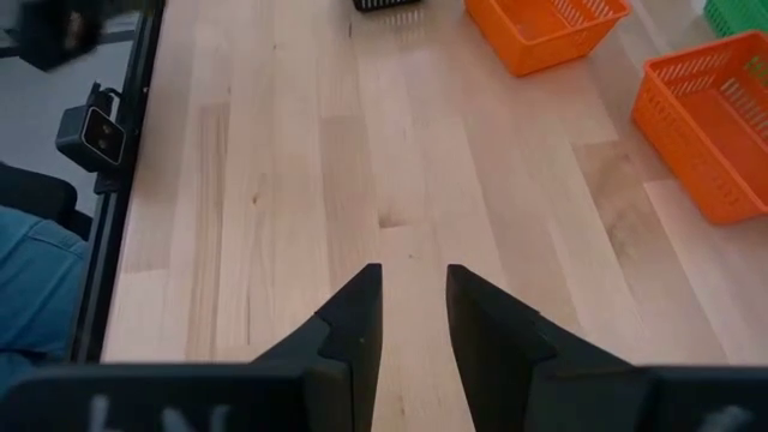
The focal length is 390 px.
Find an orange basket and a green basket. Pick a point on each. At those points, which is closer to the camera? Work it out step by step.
Orange basket: at (700, 143), depth ≈ 29.6 cm
Green basket: at (726, 18), depth ≈ 40.0 cm
Depths: 29.6 < 40.0
Closer to the camera: orange basket
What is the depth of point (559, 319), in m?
0.293
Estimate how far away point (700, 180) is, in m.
0.311
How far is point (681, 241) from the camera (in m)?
0.311
